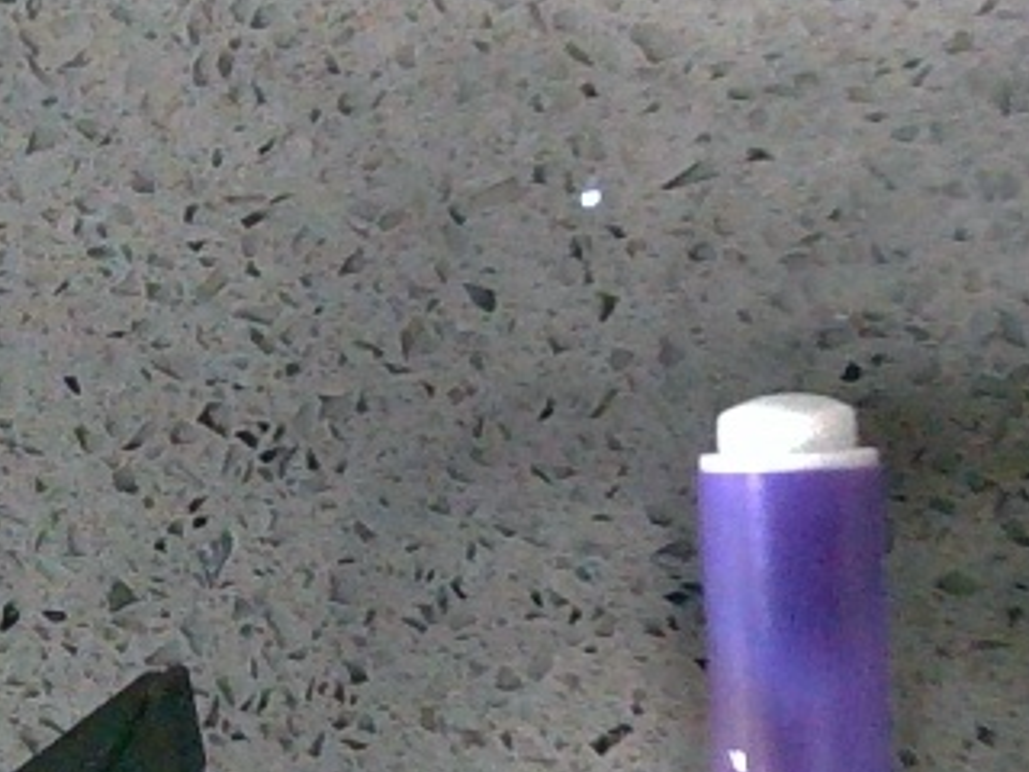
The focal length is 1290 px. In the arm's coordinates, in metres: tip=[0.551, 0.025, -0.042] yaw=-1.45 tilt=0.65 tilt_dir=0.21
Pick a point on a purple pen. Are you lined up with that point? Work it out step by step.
Purple pen: at (792, 484)
Going straight down, the gripper lands at: (688, 709)
Offset right in the picture: about 0.007 m
Offset up in the picture: about 0.019 m
Picture right, in the arm's axes = (cos(yaw), sin(yaw)) = (cos(-1.45), sin(-1.45)) = (0.121, -0.993)
Picture up, in the arm's axes = (-sin(yaw), cos(yaw)) = (0.993, 0.121)
Move = offset right * picture right + offset up * picture up = 0.007 * (0.121, -0.993) + 0.019 * (0.993, 0.121) = (0.020, -0.005) m
Target = tip + move = (0.551, 0.025) + (0.020, -0.005) = (0.571, 0.020) m
Distance to move = sqrt(0.020^2 + (-0.005)^2) = 0.021 m
Lined up (within 0.02 m)? 0.021 >= 0.02, so no
